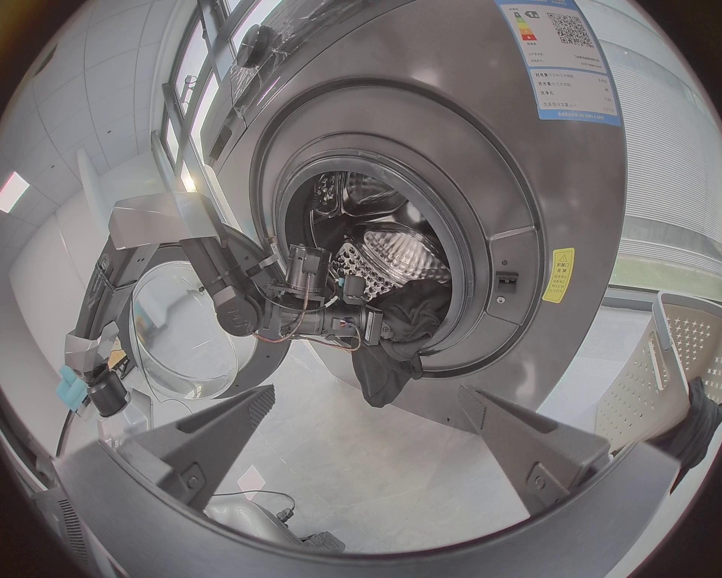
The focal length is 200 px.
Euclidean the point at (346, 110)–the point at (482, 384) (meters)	0.39
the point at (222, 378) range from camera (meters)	0.39
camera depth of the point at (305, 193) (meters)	0.27
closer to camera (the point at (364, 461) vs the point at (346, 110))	point at (346, 110)
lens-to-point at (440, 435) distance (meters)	0.42
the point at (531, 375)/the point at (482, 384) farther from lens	point at (482, 384)
